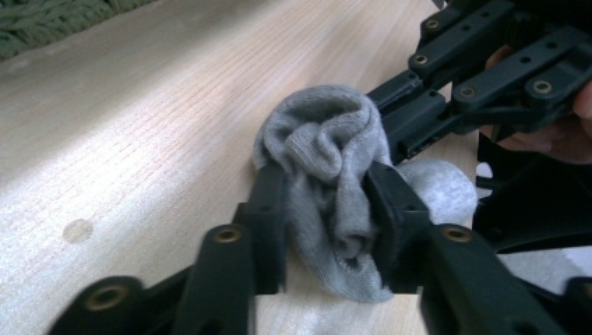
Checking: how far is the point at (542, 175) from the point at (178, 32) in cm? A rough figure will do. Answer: 34 centimeters.
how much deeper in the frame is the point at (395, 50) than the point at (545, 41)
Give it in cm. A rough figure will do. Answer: 11 centimeters.
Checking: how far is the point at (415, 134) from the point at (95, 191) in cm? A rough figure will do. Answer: 11 centimeters.
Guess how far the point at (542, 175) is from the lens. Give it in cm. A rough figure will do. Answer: 30 centimeters.
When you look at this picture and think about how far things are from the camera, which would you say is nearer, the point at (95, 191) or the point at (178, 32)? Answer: The point at (95, 191).
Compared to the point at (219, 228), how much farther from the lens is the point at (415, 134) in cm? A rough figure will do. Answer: 5 centimeters.
